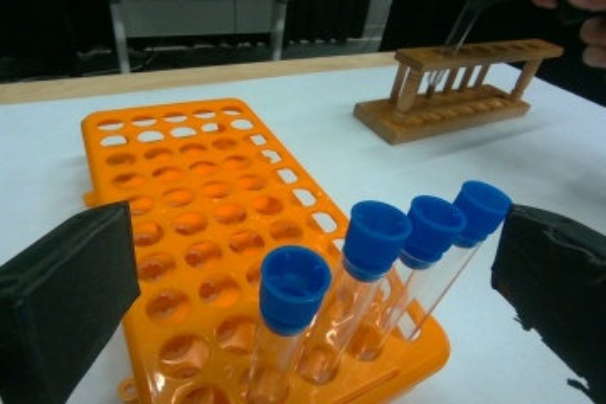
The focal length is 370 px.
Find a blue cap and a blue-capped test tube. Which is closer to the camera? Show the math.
Blue cap: at (295, 281), depth ≈ 8.8 cm
Blue-capped test tube: at (436, 217), depth ≈ 10.9 cm
Compare the depths: 8.8 < 10.9
Closer to the camera: blue cap
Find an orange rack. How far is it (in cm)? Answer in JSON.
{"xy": [189, 159], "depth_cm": 23.3}
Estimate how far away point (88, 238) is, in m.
0.070
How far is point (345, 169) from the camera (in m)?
0.333
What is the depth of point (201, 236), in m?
0.183
